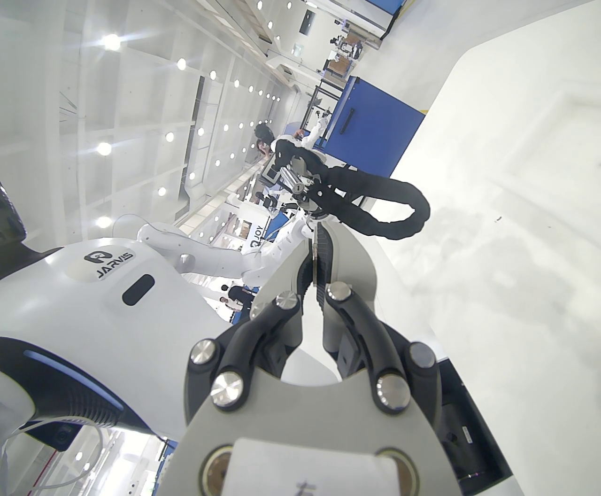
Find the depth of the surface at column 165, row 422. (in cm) From the viewpoint of this photo, the surface at column 165, row 422 is 29.8 cm away.
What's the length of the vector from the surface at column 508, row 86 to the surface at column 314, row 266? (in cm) Between the surface at column 508, row 86 and the surface at column 314, row 266, the distance is 59.8 cm.
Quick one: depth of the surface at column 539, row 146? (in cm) The surface at column 539, row 146 has a depth from the camera of 29.9 cm.
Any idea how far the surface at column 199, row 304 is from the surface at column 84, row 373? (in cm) As the crow flies, the surface at column 199, row 304 to the surface at column 84, row 373 is 20.2 cm.
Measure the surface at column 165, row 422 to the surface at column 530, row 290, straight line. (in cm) Between the surface at column 165, row 422 and the surface at column 530, row 290, the distance is 51.0 cm.
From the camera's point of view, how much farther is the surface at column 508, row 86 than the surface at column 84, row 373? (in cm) Relative to the surface at column 84, row 373, the surface at column 508, row 86 is further back by 16.0 cm.
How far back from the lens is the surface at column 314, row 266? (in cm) The scene depth at the surface at column 314, row 266 is 11.5 cm.
